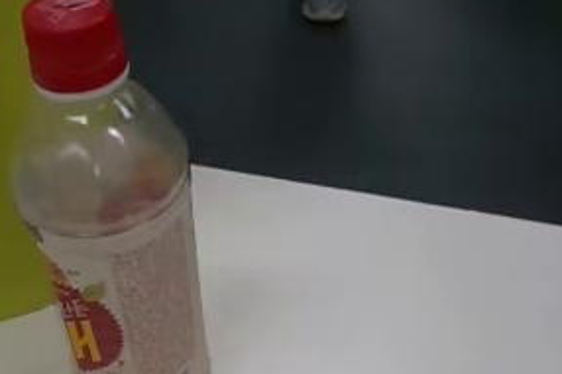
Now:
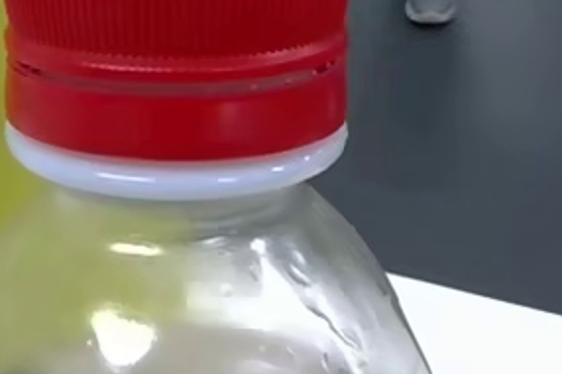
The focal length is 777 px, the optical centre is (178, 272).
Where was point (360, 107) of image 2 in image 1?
[265, 96]
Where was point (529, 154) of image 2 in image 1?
[410, 131]
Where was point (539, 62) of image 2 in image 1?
[418, 52]
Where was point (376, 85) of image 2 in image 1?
[278, 77]
